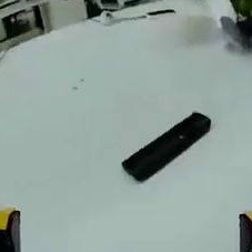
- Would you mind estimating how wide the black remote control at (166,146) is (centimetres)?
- Just about 3.8 centimetres.
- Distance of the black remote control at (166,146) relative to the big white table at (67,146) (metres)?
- Estimated: 0.162 metres.
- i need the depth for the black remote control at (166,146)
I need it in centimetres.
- The depth is 32.1 centimetres.
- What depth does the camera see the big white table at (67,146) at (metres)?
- Roughly 0.367 metres from the viewpoint.
